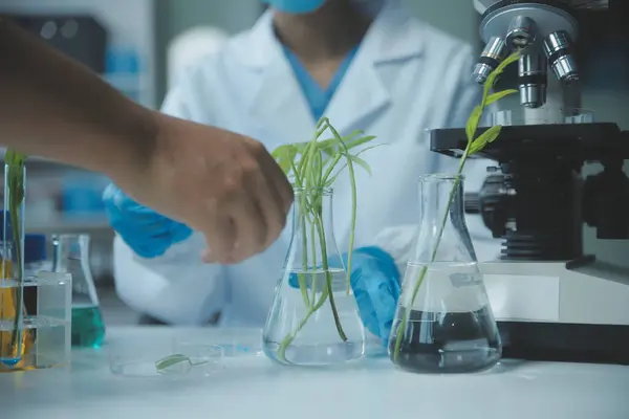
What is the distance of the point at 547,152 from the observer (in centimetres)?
73

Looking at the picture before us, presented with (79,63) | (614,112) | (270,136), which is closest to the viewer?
(79,63)

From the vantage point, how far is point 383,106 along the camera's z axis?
1.33m

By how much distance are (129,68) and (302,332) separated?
171 centimetres

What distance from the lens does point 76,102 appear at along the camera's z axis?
19.8 inches

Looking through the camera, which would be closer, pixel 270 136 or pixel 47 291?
pixel 47 291

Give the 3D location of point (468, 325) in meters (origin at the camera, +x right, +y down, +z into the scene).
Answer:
(0.14, 0.11, 0.63)

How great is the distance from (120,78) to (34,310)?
156 cm

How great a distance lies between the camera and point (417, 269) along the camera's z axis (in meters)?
0.65

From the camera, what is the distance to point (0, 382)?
2.10ft

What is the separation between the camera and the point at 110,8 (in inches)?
87.2

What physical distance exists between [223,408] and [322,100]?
91cm

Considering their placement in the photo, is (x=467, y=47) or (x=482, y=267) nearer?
(x=482, y=267)

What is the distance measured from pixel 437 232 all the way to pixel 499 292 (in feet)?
0.34

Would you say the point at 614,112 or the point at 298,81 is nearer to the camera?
the point at 614,112

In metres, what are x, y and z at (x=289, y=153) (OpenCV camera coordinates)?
(-0.03, -0.06, 0.73)

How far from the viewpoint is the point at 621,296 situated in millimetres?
663

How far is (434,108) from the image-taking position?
1.32 meters

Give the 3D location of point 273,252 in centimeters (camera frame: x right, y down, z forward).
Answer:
(-8, 8, 128)

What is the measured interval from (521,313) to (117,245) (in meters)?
0.78

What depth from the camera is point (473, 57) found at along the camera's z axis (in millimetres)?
1350

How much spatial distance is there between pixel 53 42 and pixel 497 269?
1829mm

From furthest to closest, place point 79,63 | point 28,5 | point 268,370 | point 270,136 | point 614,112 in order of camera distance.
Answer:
point 28,5 → point 270,136 → point 614,112 → point 268,370 → point 79,63
